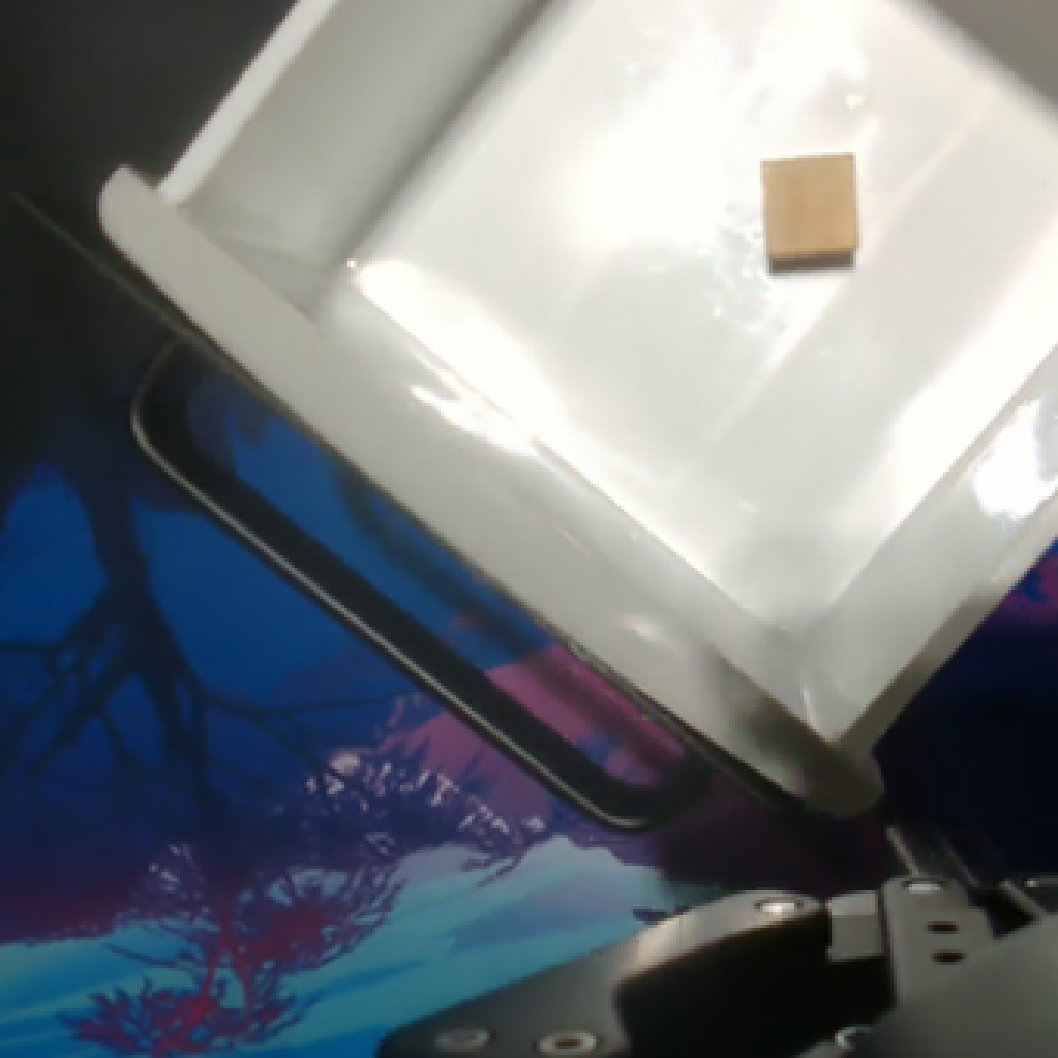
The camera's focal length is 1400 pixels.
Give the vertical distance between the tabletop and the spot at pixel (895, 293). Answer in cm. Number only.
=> 10.4
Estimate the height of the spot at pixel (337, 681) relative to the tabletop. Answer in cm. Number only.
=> 0.0
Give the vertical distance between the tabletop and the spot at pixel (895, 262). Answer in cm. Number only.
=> 10.4
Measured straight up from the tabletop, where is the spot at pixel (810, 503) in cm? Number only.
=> 10.3
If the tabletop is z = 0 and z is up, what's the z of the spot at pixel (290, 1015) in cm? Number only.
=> 0.0
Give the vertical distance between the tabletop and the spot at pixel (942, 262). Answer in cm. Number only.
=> 10.5
